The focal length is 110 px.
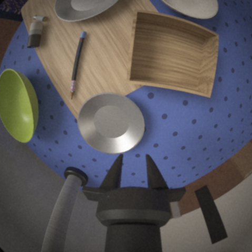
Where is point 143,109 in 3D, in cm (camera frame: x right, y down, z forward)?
(3.5, -3.5, 23.1)

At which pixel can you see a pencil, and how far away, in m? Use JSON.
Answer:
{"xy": [76, 62], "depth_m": 0.183}

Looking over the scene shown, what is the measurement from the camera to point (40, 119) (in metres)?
0.258

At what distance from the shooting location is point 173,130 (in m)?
0.250

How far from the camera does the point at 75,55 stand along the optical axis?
18.3cm

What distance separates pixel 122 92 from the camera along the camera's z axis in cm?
21.6

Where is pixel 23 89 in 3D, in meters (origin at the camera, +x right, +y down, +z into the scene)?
(-0.289, -0.102, 0.213)

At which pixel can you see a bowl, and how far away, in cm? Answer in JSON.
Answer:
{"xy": [17, 104], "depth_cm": 23.3}

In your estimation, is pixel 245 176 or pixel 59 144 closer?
pixel 59 144

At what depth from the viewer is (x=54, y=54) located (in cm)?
18.0

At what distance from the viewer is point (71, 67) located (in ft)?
0.640

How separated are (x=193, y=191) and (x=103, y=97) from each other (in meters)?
2.724

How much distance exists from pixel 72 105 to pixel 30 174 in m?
0.332

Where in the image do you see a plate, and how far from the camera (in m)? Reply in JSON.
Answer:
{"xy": [111, 123], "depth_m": 0.244}

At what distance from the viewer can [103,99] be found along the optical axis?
20.9cm

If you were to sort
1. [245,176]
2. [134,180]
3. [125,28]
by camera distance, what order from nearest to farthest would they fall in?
[125,28], [134,180], [245,176]

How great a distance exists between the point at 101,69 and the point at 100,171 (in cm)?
28.9

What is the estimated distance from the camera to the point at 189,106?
0.720 feet

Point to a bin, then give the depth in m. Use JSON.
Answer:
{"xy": [171, 53], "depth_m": 0.170}

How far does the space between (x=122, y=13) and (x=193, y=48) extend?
0.156m

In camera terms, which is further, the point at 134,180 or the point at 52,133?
the point at 134,180
